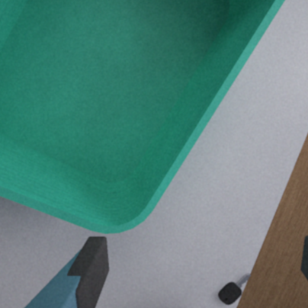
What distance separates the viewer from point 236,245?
10.33 inches

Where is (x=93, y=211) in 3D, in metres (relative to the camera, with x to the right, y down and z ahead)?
(-0.038, 0.036, 0.158)

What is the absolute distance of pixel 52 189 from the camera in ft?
0.514

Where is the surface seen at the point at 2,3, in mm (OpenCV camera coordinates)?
(-87, -87, 145)

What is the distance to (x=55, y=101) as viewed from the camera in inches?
7.46

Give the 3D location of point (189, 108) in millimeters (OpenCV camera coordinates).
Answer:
(25, -33, 168)

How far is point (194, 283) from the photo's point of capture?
266 millimetres

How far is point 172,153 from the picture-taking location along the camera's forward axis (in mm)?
154

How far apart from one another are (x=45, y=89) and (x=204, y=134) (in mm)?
135

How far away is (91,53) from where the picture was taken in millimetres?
184

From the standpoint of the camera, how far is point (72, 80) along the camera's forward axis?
0.187 meters

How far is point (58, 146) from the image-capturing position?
7.82 inches

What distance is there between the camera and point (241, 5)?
0.173 meters
